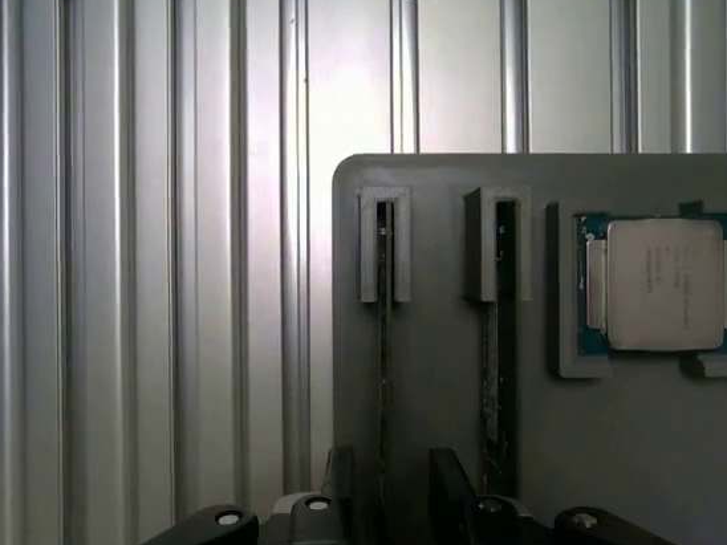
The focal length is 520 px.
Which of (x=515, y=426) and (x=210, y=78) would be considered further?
(x=210, y=78)

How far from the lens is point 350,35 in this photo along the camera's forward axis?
0.19m

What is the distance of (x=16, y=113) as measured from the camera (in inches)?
7.23

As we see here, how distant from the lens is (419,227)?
179 mm

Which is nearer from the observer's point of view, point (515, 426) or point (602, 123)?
point (515, 426)

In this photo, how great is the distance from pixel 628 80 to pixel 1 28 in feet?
0.75

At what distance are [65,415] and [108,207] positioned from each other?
0.08 m

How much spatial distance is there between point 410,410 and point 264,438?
5.4cm

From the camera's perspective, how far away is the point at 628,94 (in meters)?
0.19

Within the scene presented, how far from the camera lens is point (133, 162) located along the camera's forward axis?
186mm

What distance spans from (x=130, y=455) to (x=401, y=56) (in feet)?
0.57

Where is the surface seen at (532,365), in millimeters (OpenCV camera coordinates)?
(58, 32, 180)

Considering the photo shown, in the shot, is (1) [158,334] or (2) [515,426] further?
(1) [158,334]

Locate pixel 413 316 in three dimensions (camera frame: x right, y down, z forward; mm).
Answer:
(17, 15, 179)

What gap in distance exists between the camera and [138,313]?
186mm

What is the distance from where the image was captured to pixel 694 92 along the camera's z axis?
189 millimetres

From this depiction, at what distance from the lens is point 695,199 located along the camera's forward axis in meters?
0.18

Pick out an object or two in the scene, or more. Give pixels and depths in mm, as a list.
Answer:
- processor chip (660,283): 167 mm
- counter (129,275): 186 mm
- ram stick (384,340): 175 mm
- grey holder (447,208): 179 mm
